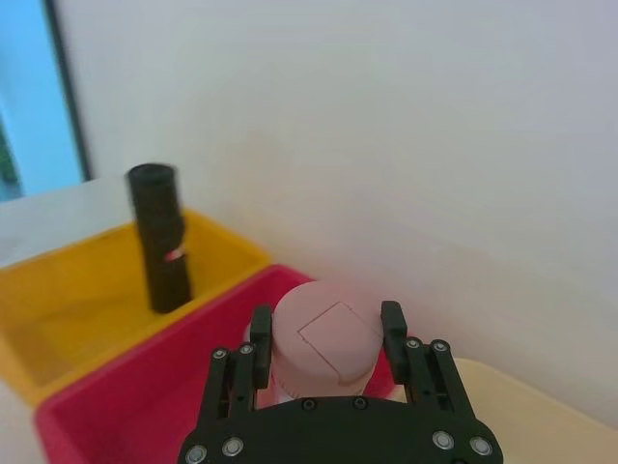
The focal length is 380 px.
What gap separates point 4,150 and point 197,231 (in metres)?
1.226

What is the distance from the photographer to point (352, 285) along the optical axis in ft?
1.431

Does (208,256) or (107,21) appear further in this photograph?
(107,21)

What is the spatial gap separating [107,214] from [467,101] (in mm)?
521

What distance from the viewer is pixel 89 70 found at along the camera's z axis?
0.650m

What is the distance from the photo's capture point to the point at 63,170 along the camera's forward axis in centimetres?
92.5

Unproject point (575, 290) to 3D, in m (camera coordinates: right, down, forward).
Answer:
(0.199, 0.044, 0.283)

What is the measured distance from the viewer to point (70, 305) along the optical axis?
0.407 meters

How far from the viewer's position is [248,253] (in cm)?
42.5

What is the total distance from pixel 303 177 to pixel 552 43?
0.257m

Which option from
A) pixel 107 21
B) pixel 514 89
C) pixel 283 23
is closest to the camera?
pixel 514 89

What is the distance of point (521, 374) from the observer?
1.119ft

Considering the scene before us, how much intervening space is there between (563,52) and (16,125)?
4.401 ft

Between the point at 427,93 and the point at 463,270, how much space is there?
0.157 meters

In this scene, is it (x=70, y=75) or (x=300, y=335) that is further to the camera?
(x=70, y=75)

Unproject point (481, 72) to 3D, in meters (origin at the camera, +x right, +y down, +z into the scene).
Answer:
(0.123, -0.115, 0.272)

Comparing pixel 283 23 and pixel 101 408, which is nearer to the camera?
pixel 101 408

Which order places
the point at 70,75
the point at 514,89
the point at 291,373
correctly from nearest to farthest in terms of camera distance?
the point at 291,373 → the point at 514,89 → the point at 70,75

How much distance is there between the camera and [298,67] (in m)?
0.380

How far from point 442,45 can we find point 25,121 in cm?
115.3

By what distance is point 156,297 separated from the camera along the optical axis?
0.400 m

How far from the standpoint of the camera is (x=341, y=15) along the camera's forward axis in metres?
0.330

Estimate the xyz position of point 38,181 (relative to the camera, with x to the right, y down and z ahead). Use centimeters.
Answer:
(-80.9, -15.2, 111.5)
